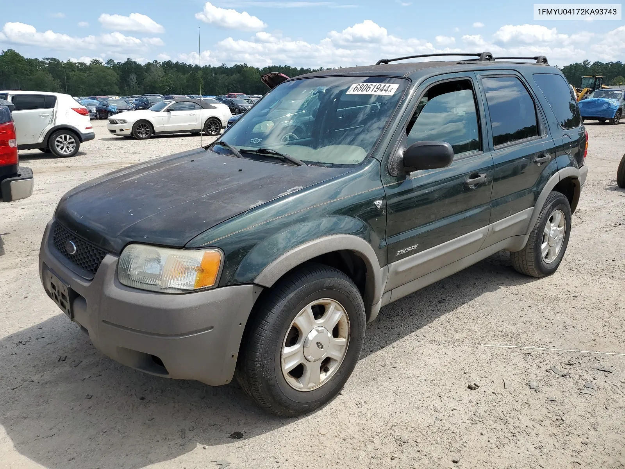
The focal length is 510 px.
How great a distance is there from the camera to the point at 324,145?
3250 mm

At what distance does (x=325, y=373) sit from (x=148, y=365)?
3.20 feet

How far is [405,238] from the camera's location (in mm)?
3197

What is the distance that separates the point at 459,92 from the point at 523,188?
1.03 meters

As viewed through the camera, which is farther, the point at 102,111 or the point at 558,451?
the point at 102,111

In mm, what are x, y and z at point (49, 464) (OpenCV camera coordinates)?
(-1273, 1114, 2453)

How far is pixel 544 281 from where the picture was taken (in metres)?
4.75

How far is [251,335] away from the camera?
250 centimetres

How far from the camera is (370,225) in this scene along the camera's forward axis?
294 centimetres

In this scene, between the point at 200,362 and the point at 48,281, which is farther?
the point at 48,281

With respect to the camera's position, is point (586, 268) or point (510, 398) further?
point (586, 268)

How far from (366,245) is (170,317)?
1.18 metres

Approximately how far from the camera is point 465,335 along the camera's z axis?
3.75m

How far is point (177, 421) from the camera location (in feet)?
9.20

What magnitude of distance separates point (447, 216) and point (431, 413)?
1.31 m

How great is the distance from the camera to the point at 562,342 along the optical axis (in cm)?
363

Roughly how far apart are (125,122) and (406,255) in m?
16.2

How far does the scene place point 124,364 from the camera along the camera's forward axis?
8.23ft

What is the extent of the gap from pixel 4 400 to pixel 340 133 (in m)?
2.58

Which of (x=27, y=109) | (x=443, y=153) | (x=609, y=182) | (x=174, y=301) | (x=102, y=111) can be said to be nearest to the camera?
(x=174, y=301)

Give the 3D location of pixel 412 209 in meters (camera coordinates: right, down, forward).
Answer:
(0.63, -0.16, 3.19)

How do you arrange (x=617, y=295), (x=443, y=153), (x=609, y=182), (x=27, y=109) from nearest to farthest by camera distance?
(x=443, y=153)
(x=617, y=295)
(x=609, y=182)
(x=27, y=109)

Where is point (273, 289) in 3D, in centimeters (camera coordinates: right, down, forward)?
(-20, 28, 258)
